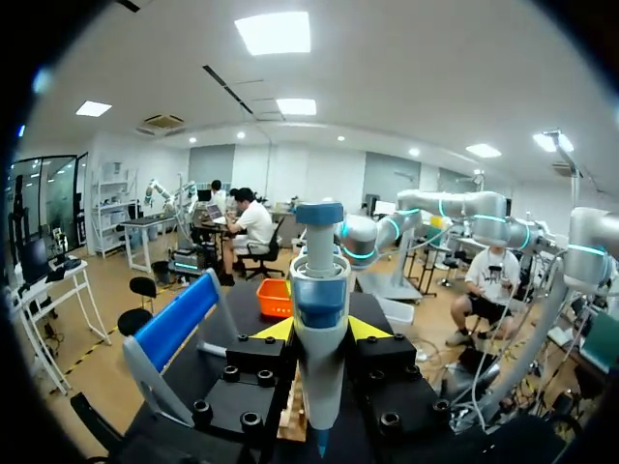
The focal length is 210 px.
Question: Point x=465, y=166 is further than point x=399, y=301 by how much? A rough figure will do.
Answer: approx. 1.9 m

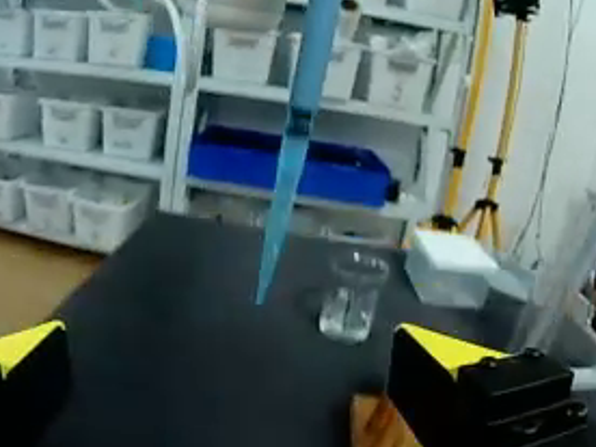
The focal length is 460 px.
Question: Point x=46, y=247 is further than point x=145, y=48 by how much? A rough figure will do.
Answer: approx. 0.3 m

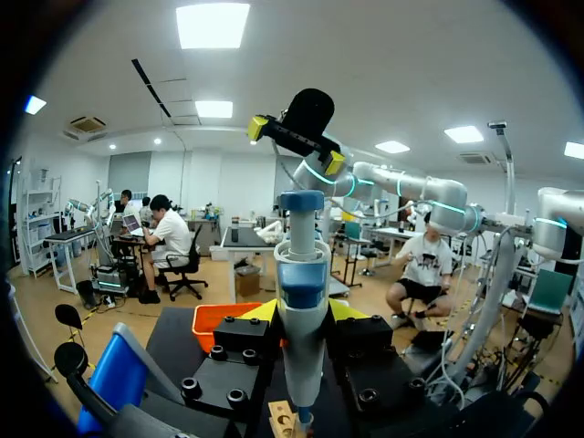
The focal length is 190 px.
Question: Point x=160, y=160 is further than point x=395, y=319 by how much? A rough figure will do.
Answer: approx. 2.3 m

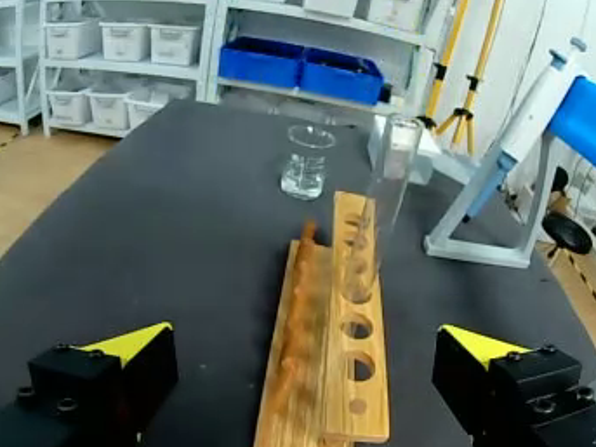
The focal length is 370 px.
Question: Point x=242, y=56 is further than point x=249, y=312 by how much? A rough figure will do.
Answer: approx. 1.4 m

